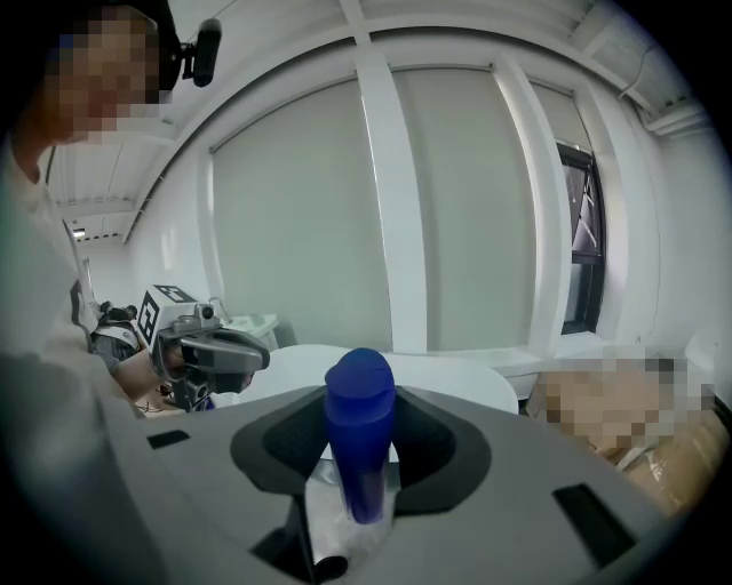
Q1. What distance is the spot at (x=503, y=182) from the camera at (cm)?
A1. roughly 76.6 centimeters

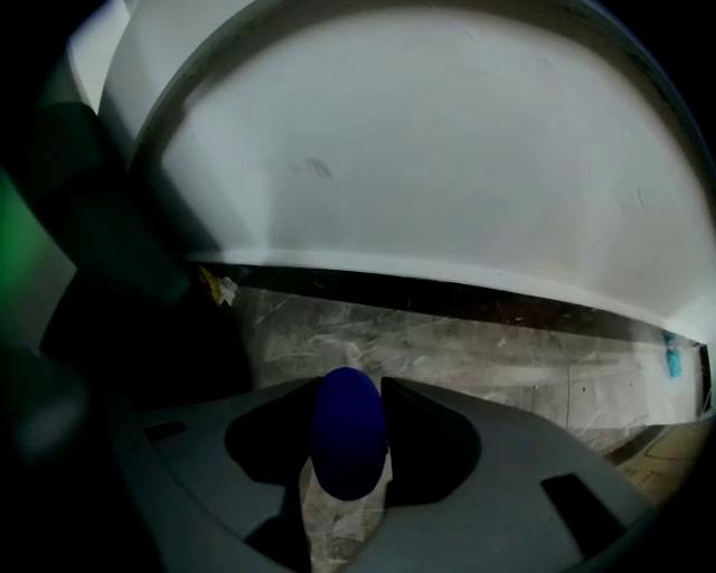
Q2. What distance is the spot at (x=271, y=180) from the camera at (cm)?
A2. roughly 12.8 centimeters

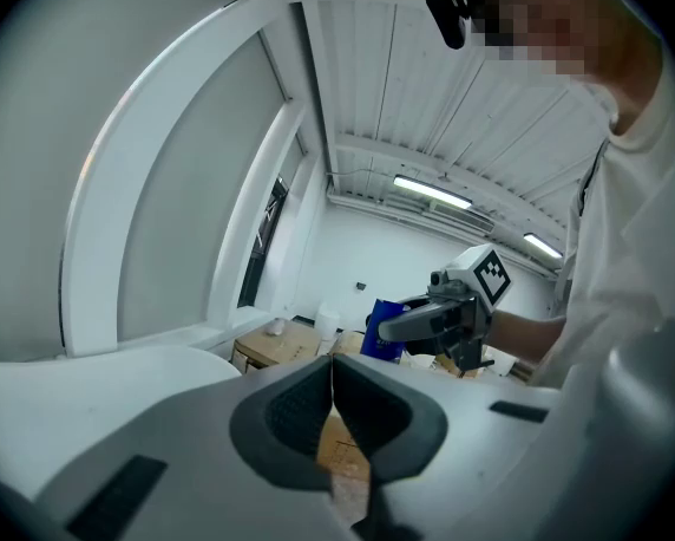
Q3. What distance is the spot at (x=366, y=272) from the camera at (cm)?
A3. roughly 354.2 centimeters

